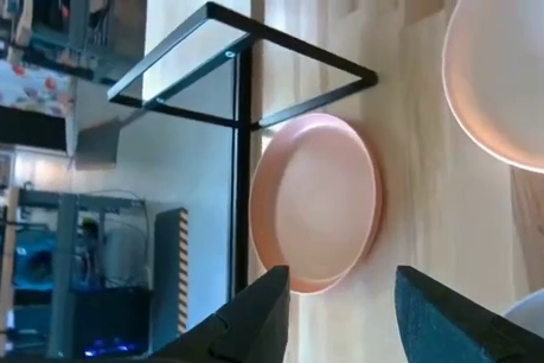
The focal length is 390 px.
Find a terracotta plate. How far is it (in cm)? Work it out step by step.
Location: (315, 185)
Edge pixels: (315, 114), (315, 292)
Size in the image = 292 - 114 = 178 px
Physical size: about 18.5 cm
Depth = focal length * physical size / size in the image = 390 * 18.5 / 178 = 40.5 cm
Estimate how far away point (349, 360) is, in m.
0.367
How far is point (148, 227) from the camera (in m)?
2.905
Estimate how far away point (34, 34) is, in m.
2.721
